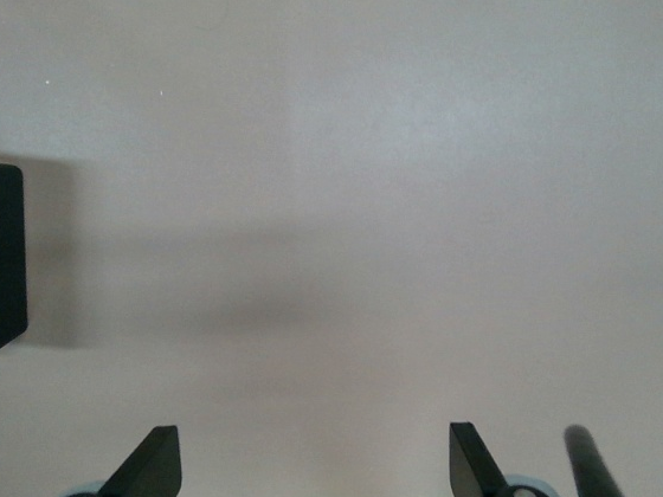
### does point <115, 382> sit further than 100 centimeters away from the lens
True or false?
False

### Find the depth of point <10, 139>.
It's roughly 57.8 centimeters from the lens.

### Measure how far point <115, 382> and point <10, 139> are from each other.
I get 34.0 centimeters.

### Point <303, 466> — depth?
64.6 centimeters.

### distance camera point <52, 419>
Looks like 64.5 centimeters.

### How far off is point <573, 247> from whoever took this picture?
That's 57.7 centimeters.

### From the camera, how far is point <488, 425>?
Close to 62.5 centimeters.

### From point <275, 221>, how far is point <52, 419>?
It's about 42.8 centimeters.

